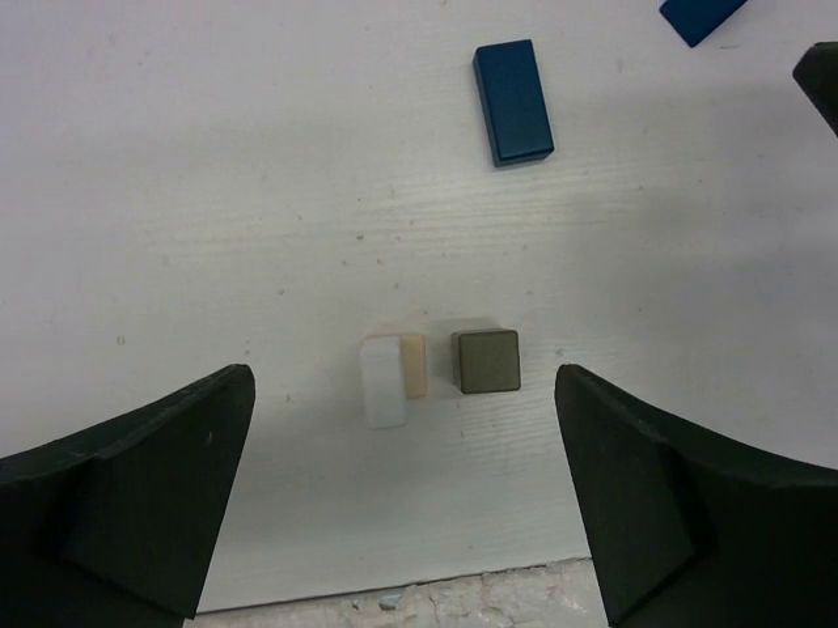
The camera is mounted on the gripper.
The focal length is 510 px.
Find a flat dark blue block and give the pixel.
(x=511, y=100)
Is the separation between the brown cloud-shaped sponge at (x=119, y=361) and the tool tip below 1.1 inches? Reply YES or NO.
no brown cloud-shaped sponge visible
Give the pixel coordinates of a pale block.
(x=382, y=380)
